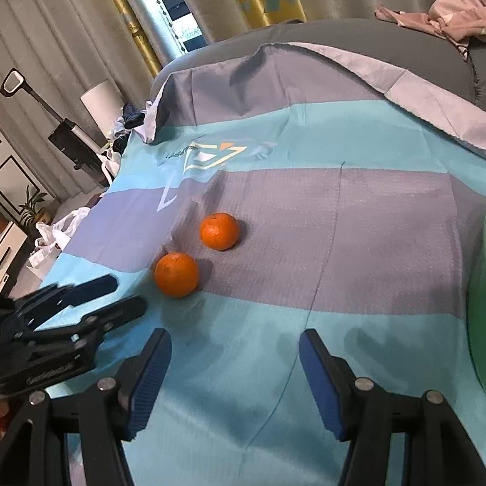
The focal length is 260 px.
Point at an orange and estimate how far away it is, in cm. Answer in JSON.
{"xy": [177, 272], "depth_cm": 23.8}
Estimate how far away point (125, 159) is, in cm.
58.2
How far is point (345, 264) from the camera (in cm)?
21.1
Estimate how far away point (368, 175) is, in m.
0.234
